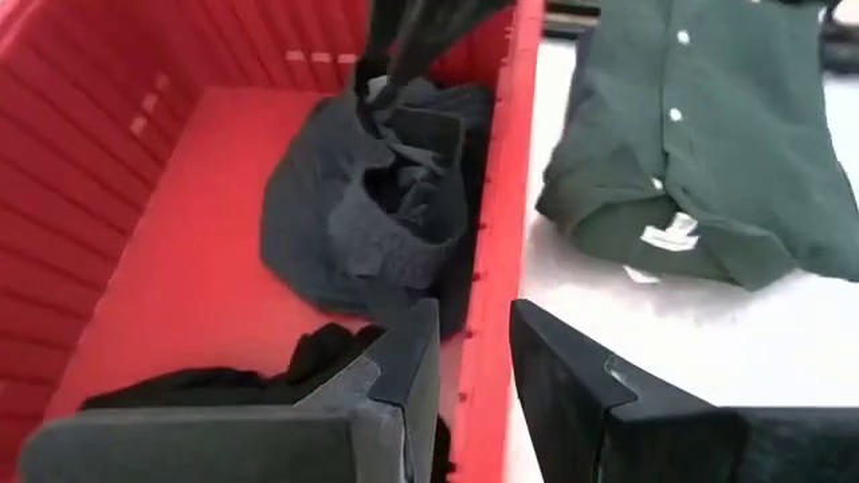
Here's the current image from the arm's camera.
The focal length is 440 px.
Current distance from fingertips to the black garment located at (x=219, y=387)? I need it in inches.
Distance is 12 in.

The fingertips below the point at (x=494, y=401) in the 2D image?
No.

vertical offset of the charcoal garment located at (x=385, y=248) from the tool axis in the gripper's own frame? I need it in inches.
It's 3 in down in the gripper's frame.

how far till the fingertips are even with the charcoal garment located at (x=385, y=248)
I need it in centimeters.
Around 25 cm to go.

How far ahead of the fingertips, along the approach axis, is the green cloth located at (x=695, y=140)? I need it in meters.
0.31 m along the approach axis.

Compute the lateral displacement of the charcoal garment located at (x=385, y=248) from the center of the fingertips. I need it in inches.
I'd say 2 in left.

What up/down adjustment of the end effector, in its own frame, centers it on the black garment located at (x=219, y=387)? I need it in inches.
The gripper should go 7 in down.

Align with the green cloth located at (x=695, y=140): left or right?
From what I can see, right.

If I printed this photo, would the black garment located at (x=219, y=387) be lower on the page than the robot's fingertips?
Yes.

